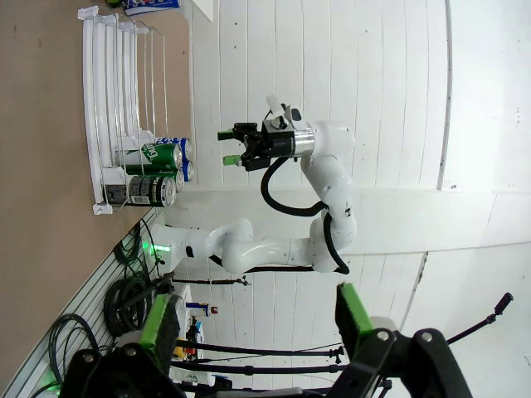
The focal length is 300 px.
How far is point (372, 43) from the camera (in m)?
1.87
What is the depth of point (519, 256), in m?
2.41
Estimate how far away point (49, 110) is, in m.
0.35
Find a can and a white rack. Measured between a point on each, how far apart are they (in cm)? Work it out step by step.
Can: pixel (161, 155), depth ≈ 55.5 cm
White rack: pixel (114, 132), depth ≈ 55.5 cm
Gap across the image ≈ 12.0 cm
Depth gap = 55.5 - 55.5 = 0.0 cm
Distance = √(gap across the image² + depth gap²) = √(12.0² + 0.0²) = 12.0 cm
